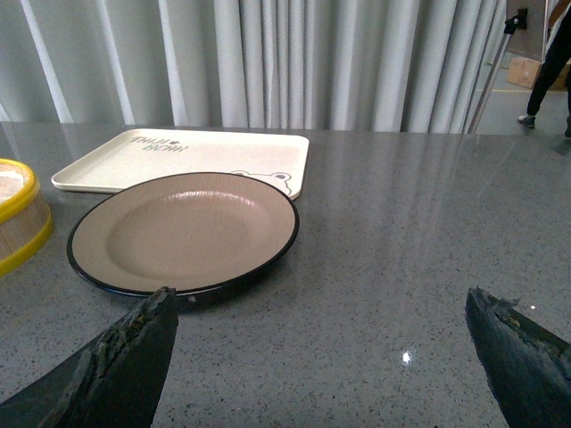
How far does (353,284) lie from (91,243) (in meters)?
0.256

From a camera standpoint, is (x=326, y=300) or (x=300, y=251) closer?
(x=326, y=300)

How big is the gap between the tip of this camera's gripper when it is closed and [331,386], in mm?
185

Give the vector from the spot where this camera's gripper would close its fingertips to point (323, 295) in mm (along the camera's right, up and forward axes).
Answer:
(28, -50, 235)

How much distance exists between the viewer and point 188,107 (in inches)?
30.28

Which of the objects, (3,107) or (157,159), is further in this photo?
(3,107)

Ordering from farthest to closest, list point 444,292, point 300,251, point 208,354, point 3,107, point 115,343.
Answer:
point 3,107 → point 300,251 → point 444,292 → point 208,354 → point 115,343

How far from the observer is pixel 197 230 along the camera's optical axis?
0.400 m

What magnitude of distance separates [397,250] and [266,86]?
490mm

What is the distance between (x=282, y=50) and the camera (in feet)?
2.293

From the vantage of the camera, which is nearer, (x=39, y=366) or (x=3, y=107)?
(x=39, y=366)

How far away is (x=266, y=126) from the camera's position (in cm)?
79.2

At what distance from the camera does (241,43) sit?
0.698 m

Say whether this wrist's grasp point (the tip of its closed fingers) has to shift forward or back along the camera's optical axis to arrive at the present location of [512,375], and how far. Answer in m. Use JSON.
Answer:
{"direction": "back", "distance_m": 0.019}

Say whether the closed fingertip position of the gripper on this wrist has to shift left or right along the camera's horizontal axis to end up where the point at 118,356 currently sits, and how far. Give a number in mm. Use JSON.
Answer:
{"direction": "left", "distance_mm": 41}

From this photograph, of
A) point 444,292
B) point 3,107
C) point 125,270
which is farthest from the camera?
point 3,107

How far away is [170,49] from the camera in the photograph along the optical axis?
698 mm

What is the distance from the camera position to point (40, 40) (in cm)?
71.5

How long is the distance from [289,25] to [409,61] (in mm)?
247

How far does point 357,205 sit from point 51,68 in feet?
2.343

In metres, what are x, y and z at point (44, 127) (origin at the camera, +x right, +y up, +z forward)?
(-0.560, 0.212, 0.815)

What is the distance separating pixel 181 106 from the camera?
30.10 inches

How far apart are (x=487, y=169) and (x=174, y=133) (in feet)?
1.961

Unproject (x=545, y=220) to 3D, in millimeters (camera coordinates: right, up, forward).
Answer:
(335, -3, 454)

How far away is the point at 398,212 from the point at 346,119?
36.9 cm

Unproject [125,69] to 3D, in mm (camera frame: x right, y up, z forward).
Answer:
(-337, 312, 741)

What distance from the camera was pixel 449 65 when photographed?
2.307ft
